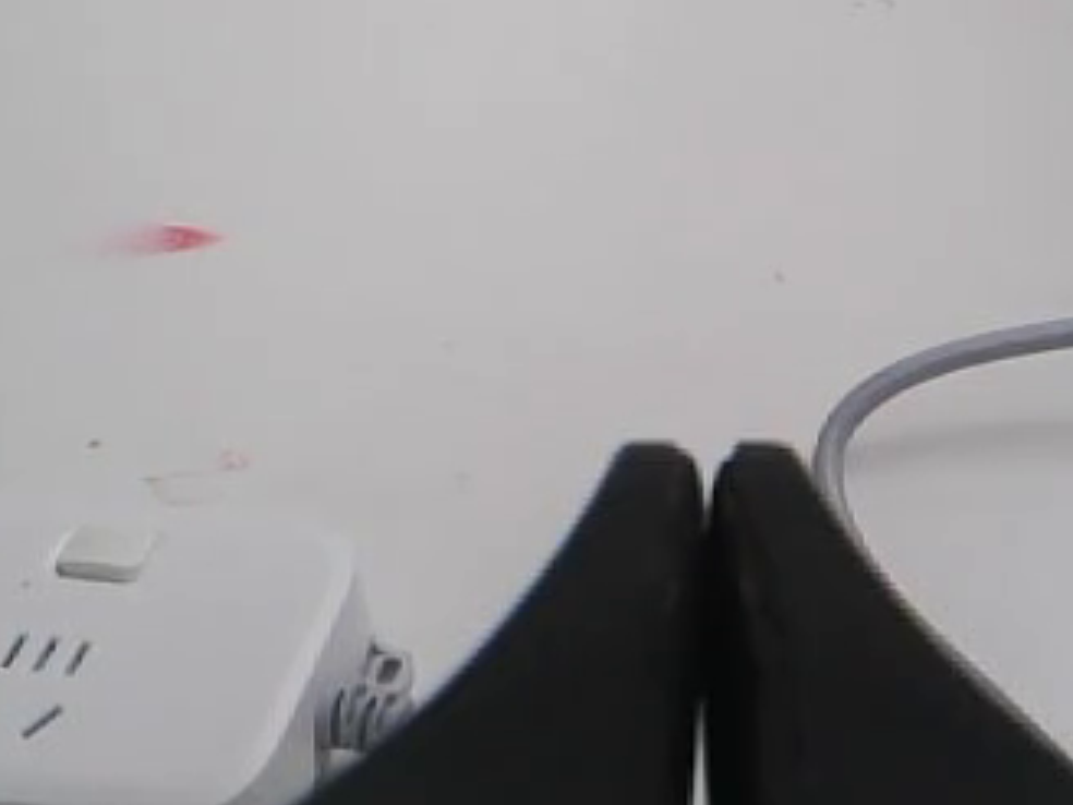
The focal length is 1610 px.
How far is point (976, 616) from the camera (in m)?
0.35
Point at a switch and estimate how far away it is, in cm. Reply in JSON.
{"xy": [93, 551], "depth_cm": 31.7}
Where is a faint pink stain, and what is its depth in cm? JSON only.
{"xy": [152, 240], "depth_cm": 46.6}
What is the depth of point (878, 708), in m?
0.08
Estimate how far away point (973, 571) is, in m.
0.36
